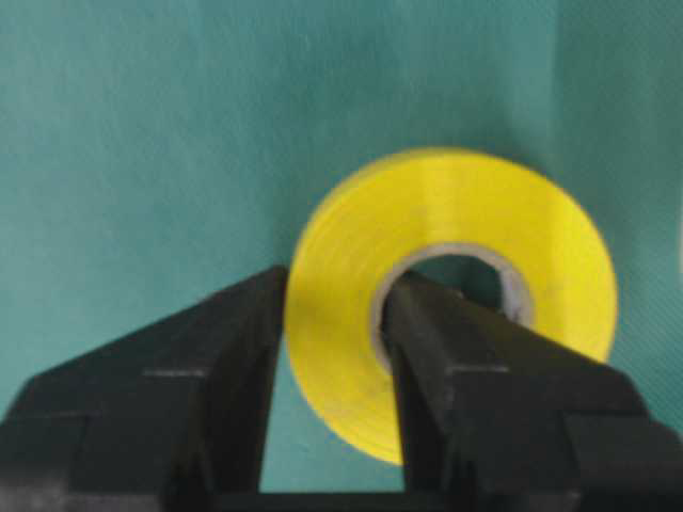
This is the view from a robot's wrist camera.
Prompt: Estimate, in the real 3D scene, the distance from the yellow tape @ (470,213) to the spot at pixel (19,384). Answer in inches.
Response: 4.8

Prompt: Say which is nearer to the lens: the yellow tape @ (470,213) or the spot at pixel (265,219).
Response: yellow tape @ (470,213)

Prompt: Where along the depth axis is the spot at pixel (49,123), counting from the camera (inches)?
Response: 6.3

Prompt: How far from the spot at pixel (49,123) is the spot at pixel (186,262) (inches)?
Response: 1.8

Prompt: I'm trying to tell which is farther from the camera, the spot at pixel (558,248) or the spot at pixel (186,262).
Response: spot at pixel (186,262)

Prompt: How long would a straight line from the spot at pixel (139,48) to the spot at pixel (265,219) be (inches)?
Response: 1.9

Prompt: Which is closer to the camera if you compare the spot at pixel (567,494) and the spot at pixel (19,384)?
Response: spot at pixel (567,494)

